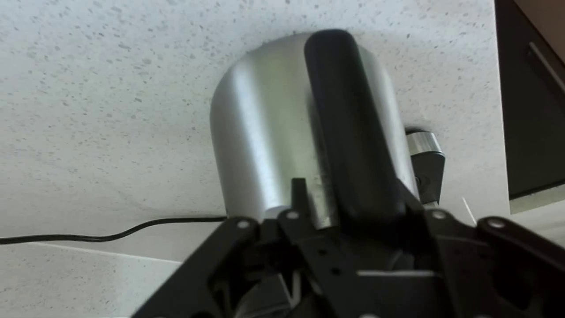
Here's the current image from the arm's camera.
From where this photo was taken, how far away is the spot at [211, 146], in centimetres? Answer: Close to 33.2 cm.
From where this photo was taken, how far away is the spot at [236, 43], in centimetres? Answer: Close to 22.7 cm.
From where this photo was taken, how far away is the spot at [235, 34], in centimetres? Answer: Close to 22.0 cm.
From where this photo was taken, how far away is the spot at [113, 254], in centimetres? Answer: Close to 57.0 cm.
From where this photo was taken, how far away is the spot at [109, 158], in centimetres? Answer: Close to 32.5 cm.
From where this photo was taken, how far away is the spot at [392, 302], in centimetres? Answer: Close to 8.5 cm.
